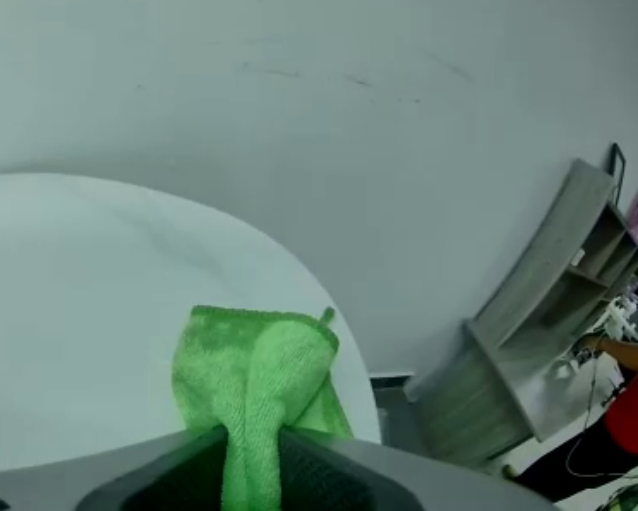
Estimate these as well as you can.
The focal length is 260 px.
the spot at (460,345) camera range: 94.2cm
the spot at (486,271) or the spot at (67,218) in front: the spot at (67,218)
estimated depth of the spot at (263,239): 25.5cm
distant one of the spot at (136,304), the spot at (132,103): the spot at (132,103)
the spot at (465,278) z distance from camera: 74.7cm
